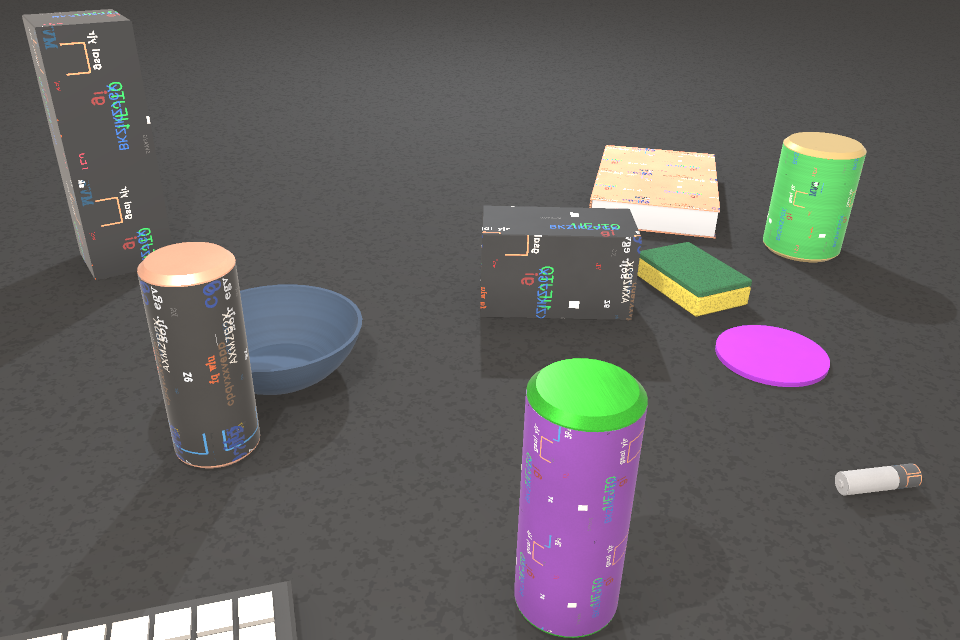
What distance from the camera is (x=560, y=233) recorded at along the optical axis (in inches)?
25.31

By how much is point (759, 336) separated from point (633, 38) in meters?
1.33

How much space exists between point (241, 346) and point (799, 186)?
53.9cm

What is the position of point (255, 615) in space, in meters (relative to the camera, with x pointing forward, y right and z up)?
(0.384, -0.107, -0.141)

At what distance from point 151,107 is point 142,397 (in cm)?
80.2

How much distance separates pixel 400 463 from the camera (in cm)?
50.9

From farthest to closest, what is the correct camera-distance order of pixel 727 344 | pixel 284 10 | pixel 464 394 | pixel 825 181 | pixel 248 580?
pixel 284 10, pixel 825 181, pixel 727 344, pixel 464 394, pixel 248 580

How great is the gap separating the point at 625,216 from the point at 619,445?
0.37m

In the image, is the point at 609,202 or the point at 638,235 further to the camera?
the point at 609,202

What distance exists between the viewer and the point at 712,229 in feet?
2.72

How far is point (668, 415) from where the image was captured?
1.838ft

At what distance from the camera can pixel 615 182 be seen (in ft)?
2.90

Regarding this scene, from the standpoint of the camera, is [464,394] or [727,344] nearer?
[464,394]

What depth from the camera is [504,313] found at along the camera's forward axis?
0.67 metres

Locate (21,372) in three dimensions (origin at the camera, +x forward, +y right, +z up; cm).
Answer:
(59.0, -33.6, -3.9)

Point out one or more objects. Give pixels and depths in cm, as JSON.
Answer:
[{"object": "can", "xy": [201, 352], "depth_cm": 45.7}, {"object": "box", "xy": [101, 135], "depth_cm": 67.1}]

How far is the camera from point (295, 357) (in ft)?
2.00

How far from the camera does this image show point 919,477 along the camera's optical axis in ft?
1.61
